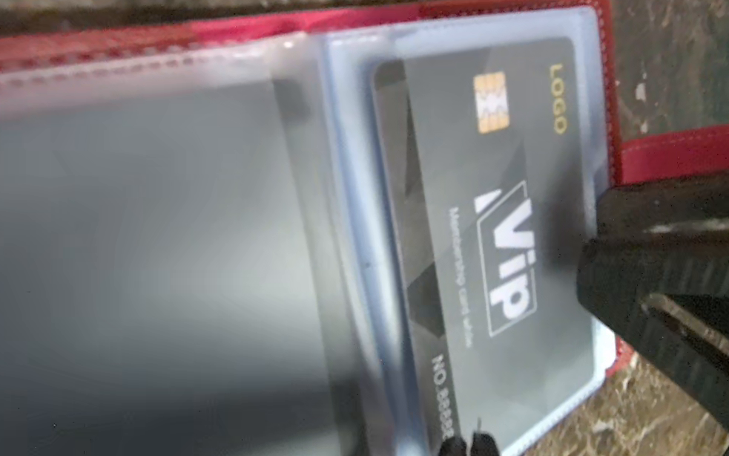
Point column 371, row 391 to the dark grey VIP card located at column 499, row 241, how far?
~3.9 cm
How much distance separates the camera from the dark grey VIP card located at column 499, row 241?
It's roughly 10.7 cm from the lens.
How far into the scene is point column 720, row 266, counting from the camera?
It's roughly 8.4 cm from the lens.
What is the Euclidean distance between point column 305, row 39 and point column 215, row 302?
Roughly 4.3 cm.
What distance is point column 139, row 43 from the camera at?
The camera is 7.7 cm from point column 139, row 43.
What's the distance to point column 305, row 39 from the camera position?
About 8.6 cm from the camera.
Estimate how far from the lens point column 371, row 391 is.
Depth: 10.2 cm.
